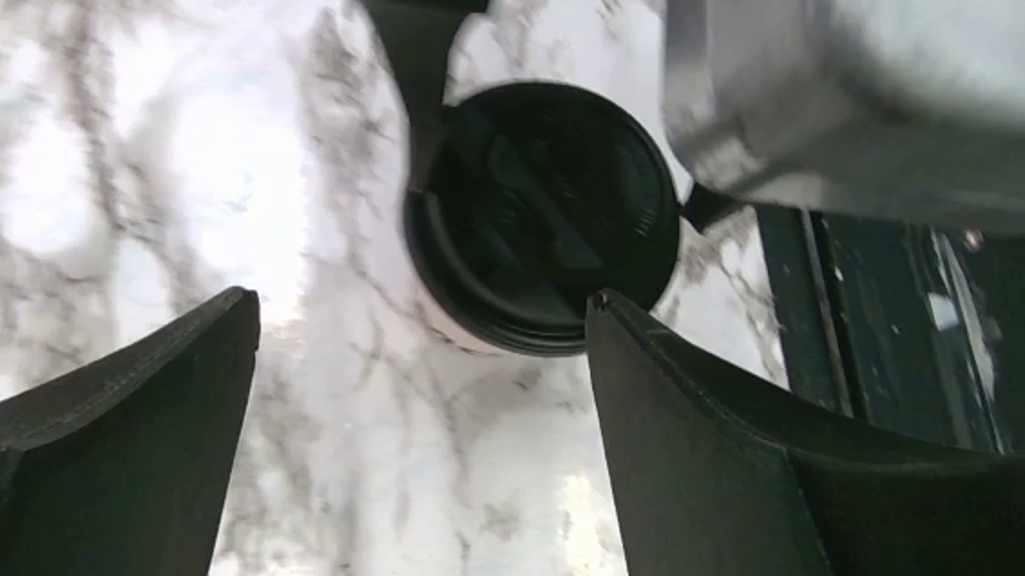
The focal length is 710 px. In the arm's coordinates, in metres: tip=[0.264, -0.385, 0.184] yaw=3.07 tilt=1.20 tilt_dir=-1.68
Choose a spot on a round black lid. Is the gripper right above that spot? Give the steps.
Round black lid: pixel (547, 207)
Spot straight below the gripper: (395, 382)
Error right in the picture ~ 0.040 m
Error up in the picture ~ 0.040 m
Picture right, in the arm's axes = (cos(yaw), sin(yaw)) = (cos(3.07), sin(3.07)) = (-0.997, 0.072)
Picture up, in the arm's axes = (-sin(yaw), cos(yaw)) = (-0.072, -0.997)
Move = error right * picture right + error up * picture up = 0.040 * (-0.997, 0.072) + 0.040 * (-0.072, -0.997) = (-0.043, -0.037) m
Goal = tip + move = (0.264, -0.385) + (-0.043, -0.037) = (0.221, -0.422) m
Length of the move = sqrt((-0.043)**2 + (-0.037)**2) = 0.057 m
Lined up (within 0.02 m)? 0.057 >= 0.02, so no
